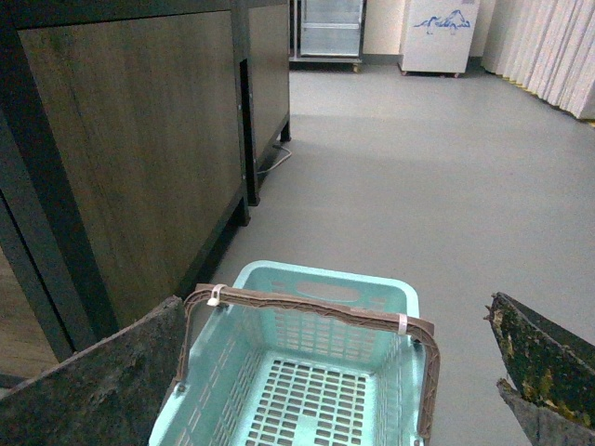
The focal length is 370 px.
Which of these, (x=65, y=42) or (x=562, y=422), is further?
(x=65, y=42)

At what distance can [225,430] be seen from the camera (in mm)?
528

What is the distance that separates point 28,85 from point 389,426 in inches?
21.89

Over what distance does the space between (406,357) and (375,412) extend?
0.167 metres

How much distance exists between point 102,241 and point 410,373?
0.406 m

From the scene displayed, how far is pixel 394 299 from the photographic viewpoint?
0.598 meters

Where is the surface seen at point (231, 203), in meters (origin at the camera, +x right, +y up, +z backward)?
(-0.167, 0.064, -0.956)

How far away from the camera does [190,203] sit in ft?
2.286

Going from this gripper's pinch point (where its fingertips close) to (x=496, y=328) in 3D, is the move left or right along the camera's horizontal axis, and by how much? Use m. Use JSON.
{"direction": "right", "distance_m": 0.042}

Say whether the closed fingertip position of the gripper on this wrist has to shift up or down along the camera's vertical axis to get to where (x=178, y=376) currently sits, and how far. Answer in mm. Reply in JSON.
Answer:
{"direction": "down", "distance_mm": 152}

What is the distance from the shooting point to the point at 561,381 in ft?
0.246

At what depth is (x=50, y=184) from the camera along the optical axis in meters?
0.358

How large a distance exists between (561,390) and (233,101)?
3.054ft

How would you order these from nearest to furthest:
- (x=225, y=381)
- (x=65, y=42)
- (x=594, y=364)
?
(x=594, y=364), (x=65, y=42), (x=225, y=381)

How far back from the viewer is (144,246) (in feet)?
1.778

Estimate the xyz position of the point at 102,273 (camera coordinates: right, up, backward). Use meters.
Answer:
(-0.236, -0.055, -0.449)

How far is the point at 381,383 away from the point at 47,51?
61.9cm

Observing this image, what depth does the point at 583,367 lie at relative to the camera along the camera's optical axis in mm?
70

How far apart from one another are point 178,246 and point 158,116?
8.88 inches

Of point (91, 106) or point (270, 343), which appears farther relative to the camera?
point (270, 343)

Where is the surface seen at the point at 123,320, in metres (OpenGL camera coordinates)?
(-0.236, -0.125, -0.502)

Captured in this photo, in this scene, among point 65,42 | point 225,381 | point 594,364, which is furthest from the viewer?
point 225,381

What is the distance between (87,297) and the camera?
1.397 ft

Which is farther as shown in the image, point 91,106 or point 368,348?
point 368,348

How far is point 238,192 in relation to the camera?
1006 millimetres

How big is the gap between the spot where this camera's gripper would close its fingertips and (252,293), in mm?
323

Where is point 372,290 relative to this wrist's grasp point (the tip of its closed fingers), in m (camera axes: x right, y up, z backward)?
(0.113, -0.084, -0.508)
